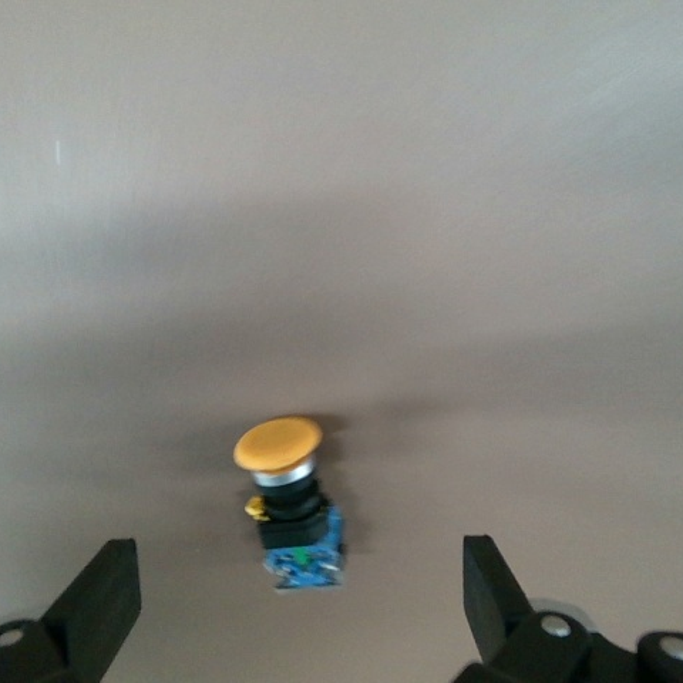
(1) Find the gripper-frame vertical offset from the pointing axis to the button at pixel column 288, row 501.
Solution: Down by 2.0 cm
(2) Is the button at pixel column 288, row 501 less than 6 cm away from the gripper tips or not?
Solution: No
